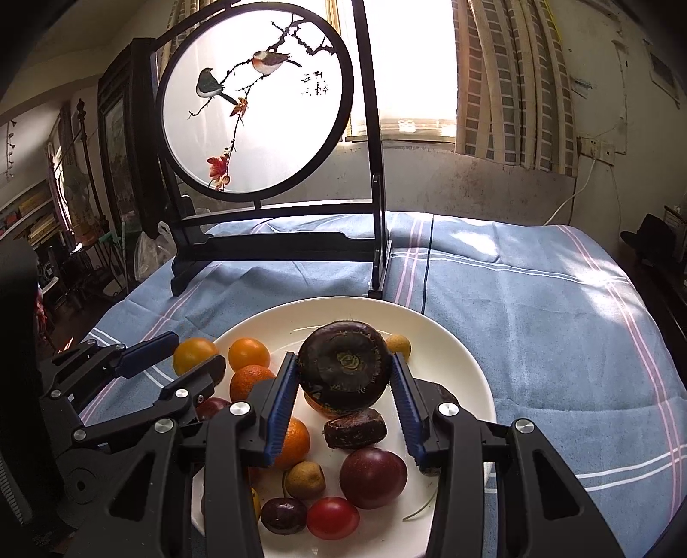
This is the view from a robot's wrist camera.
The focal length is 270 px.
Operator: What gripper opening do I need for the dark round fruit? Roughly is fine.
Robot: 40 millimetres
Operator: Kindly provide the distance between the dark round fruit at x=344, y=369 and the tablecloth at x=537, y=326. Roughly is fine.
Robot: 262 millimetres
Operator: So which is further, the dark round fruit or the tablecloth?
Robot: the tablecloth
